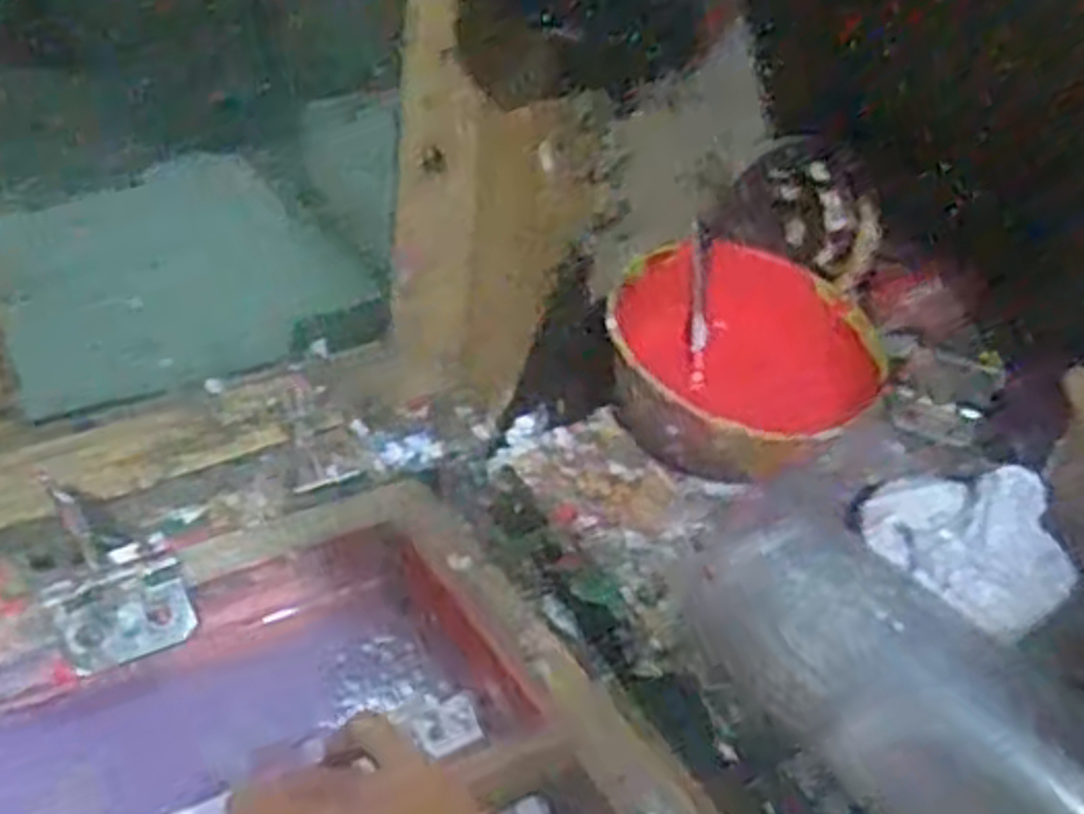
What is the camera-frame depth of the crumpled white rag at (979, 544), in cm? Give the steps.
Opposite edges: (870, 550), (1066, 552)
True size parallel to the image plane ≈ 11.2 cm
Size in pixels = sqrt((1066 - 870)^2 + (552 - 550)^2) = 196 px
Focal length ≈ 1220 px
Distance = focal length * true size / size in pixels = 1220 * 11.2 / 196 = 69.7 cm
